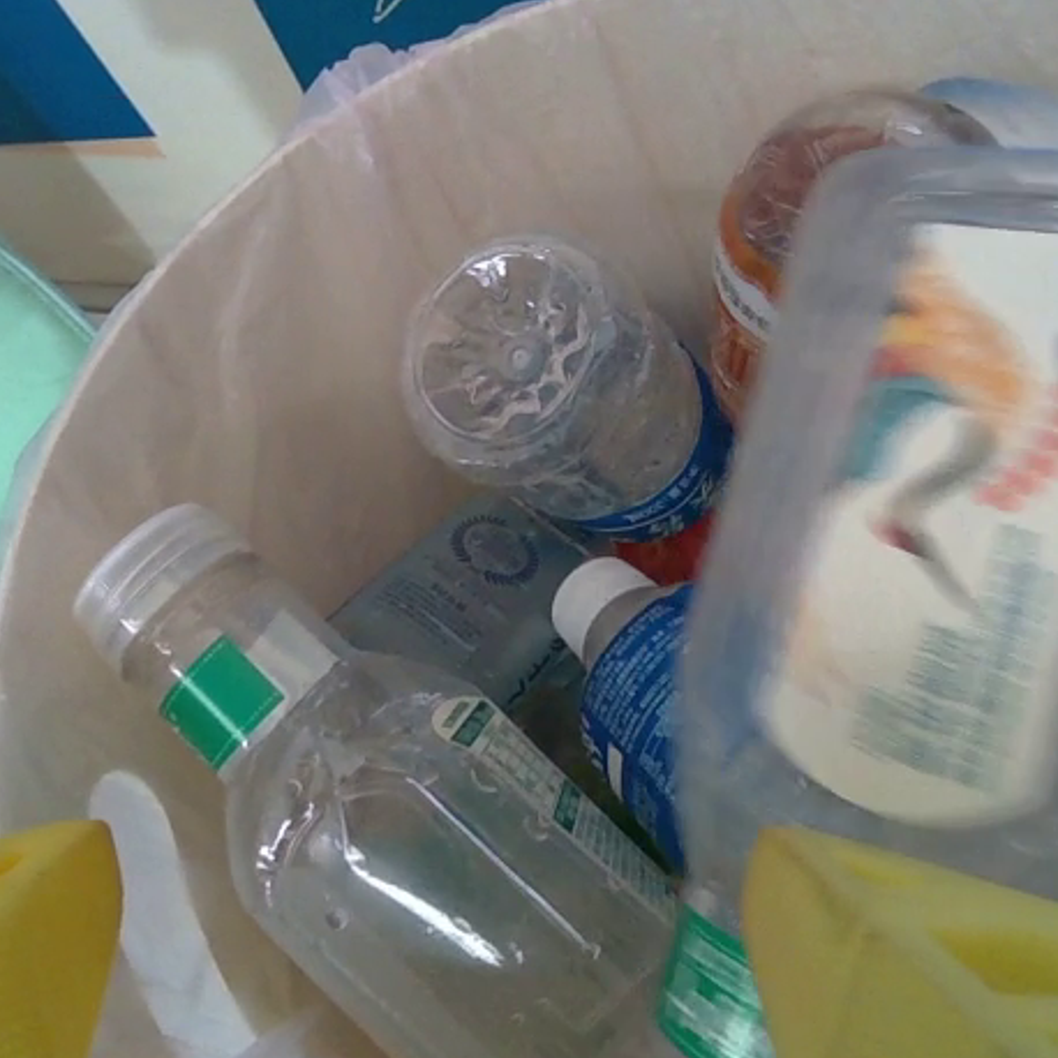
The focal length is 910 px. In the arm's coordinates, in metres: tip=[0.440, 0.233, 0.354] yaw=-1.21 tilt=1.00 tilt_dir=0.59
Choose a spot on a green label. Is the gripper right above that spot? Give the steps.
Green label: pixel (222, 698)
Spot straight below the gripper: (579, 935)
Error right in the image ≈ -0.067 m
Error up in the image ≈ 0.044 m
Image right, in the arm's axes = (cos(yaw), sin(yaw)) = (cos(-1.21), sin(-1.21)) = (0.353, -0.936)
Image up, in the arm's axes = (-sin(yaw), cos(yaw)) = (0.936, 0.353)
Move = error right × image right + error up × image up = -0.067 × (0.353, -0.936) + 0.044 × (0.936, 0.353) = (0.018, 0.078) m
Goal = tip + move = (0.440, 0.233) + (0.018, 0.078) = (0.458, 0.311) m
Distance to move = √(0.018² + 0.078²) = 0.080 m
Lined up (within 0.02 m)? 0.080 ≥ 0.02, so no
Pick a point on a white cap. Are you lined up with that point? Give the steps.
White cap: pixel (601, 578)
Spot straight below the gripper: (579, 935)
Error right in the image ≈ 0.002 m
Error up in the image ≈ 0.098 m
Image right, in the arm's axes = (cos(yaw), sin(yaw)) = (cos(-1.21), sin(-1.21)) = (0.353, -0.936)
Image up, in the arm's axes = (-sin(yaw), cos(yaw)) = (0.936, 0.353)
Move = error right × image right + error up × image up = 0.002 × (0.353, -0.936) + 0.098 × (0.936, 0.353) = (0.092, 0.033) m
Goal = tip + move = (0.440, 0.233) + (0.092, 0.033) = (0.532, 0.266) m
Distance to move = √(0.092² + 0.033²) = 0.098 m
Lined up (within 0.02 m)? 0.098 ≥ 0.02, so no
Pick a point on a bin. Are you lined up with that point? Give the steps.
Bin: pixel (592, 116)
Spot straight below the gripper: (579, 935)
Error right in the image ≈ 0.021 m
Error up in the image ≈ 0.186 m
Image right, in the arm's axes = (cos(yaw), sin(yaw)) = (cos(-1.21), sin(-1.21)) = (0.353, -0.936)
Image up, in the arm's axes = (-sin(yaw), cos(yaw)) = (0.936, 0.353)
Move = error right × image right + error up × image up = 0.021 × (0.353, -0.936) + 0.186 × (0.936, 0.353) = (0.182, 0.046) m
Goal = tip + move = (0.440, 0.233) + (0.182, 0.046) = (0.622, 0.279) m
Distance to move = √(0.182² + 0.046²) = 0.188 m
Lined up (within 0.02 m)? 0.188 ≥ 0.02, so no
